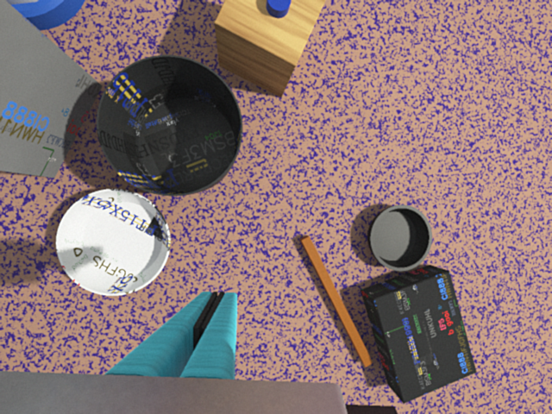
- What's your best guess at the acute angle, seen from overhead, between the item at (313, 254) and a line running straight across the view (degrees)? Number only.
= 63
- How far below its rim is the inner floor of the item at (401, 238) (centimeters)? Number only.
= 1.5
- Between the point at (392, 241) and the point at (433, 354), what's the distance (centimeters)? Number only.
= 10.4
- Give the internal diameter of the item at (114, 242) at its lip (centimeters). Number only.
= 8.0
